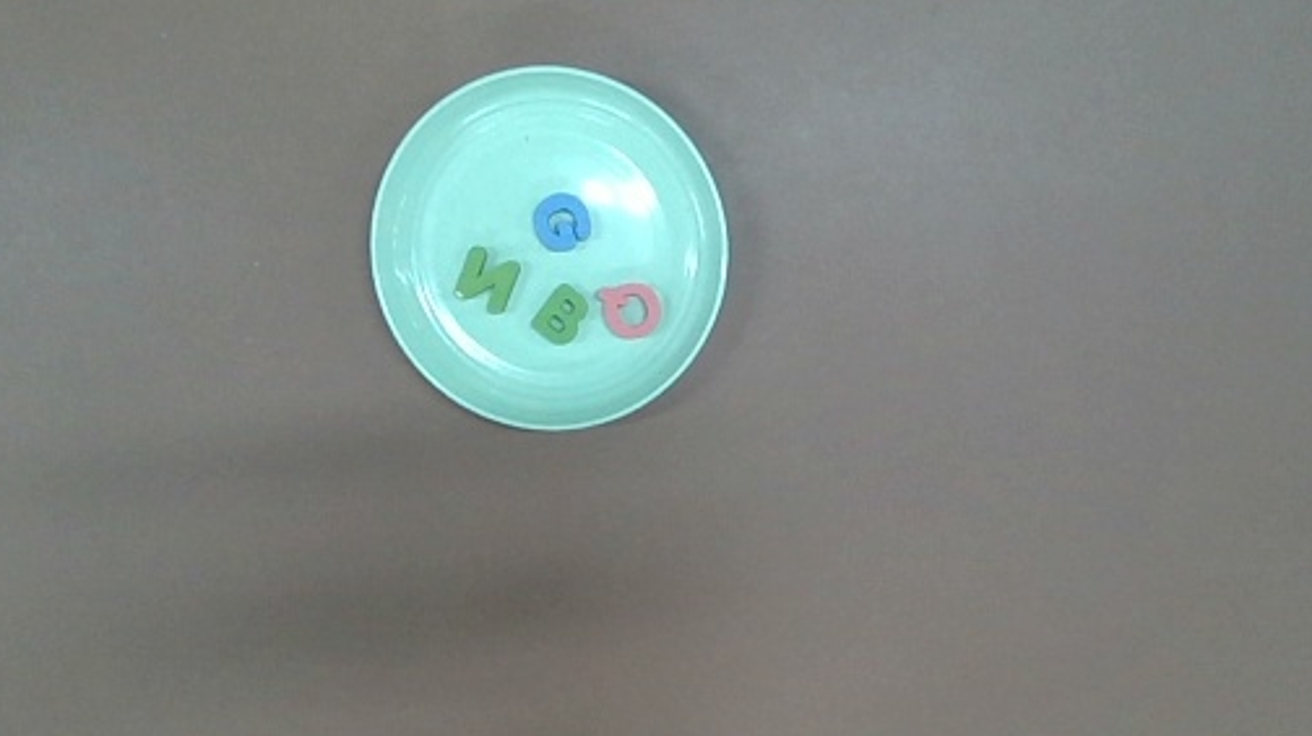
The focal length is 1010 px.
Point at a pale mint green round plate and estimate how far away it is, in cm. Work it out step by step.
Pixel: (560, 315)
Endpoints: (550, 68), (550, 430)
Apparent span = 430 − 68 = 362 px
True span ≈ 19.8 cm
Distance = focal length × true span / apparent span = 1010 × 19.8 / 362 = 55.2 cm
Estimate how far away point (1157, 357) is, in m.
0.596
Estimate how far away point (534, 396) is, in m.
0.586
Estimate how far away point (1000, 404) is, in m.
0.602
